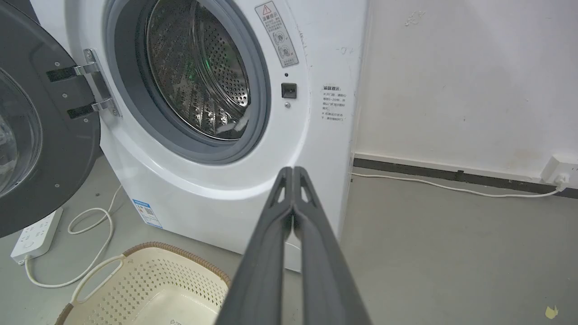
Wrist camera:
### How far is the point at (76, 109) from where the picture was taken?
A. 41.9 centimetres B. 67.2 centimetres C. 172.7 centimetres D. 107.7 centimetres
A

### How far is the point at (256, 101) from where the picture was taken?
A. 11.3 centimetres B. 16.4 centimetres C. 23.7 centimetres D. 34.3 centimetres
D

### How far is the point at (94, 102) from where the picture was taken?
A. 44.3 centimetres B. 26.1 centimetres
A

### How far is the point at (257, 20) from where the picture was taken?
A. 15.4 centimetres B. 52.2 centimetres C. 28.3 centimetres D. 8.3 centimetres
C

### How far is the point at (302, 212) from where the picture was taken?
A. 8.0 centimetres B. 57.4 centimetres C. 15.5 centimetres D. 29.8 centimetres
A

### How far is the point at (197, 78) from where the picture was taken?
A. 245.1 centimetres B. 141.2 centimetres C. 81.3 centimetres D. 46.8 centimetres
D

